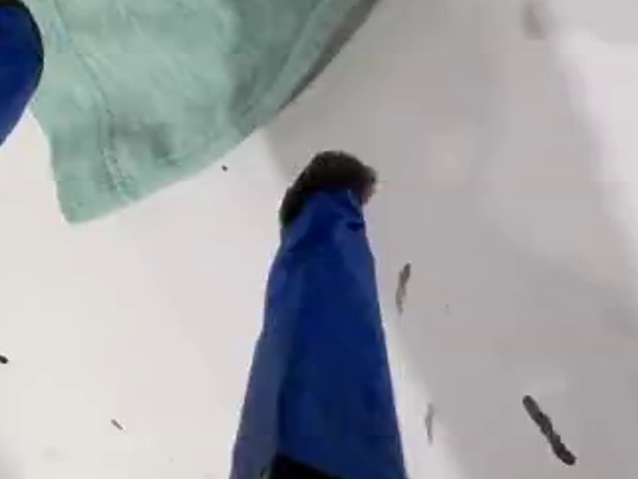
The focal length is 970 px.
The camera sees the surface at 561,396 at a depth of 0.187 m.
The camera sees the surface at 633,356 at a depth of 0.177 m.
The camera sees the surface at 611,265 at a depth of 0.173 m.
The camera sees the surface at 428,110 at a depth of 0.180 m.
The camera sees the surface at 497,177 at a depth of 0.178 m.
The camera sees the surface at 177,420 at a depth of 0.246 m.
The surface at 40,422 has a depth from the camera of 0.277 m.
